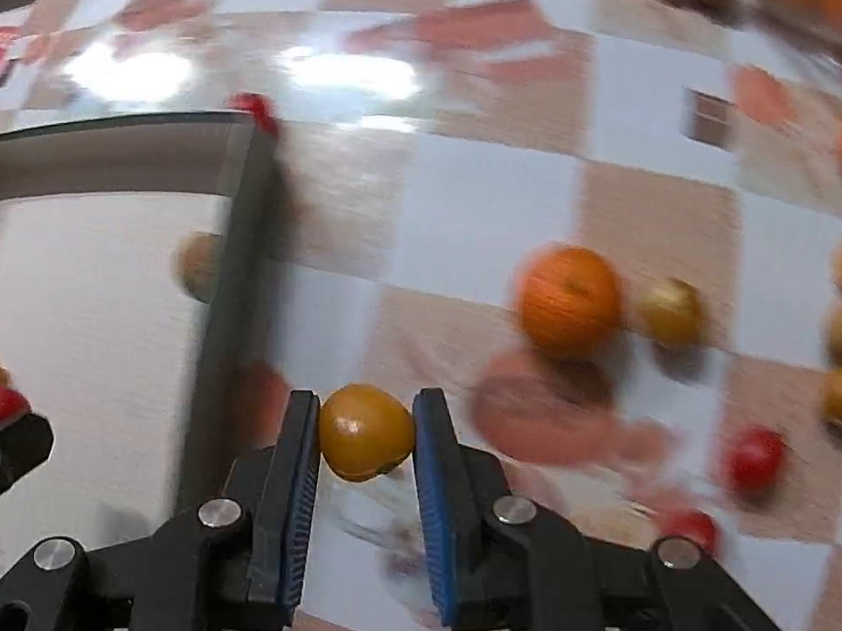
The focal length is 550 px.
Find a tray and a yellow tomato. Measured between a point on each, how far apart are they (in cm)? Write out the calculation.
Tray: pixel (252, 196), depth ≈ 20.3 cm
Yellow tomato: pixel (365, 433), depth ≈ 11.3 cm
Gap in the image plane ≈ 7.6 cm
Depth gap = 20.3 − 11.3 = 9.0 cm
Total distance = √(gap in the image plane² + depth gap²) = √(7.6² + 9.0²) = 11.8 cm
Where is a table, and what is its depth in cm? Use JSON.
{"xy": [465, 162], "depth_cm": 20.7}
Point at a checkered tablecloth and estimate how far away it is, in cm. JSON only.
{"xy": [465, 36], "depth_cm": 22.4}
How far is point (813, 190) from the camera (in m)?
0.17
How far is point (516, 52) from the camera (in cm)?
21.5
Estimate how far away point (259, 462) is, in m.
0.10
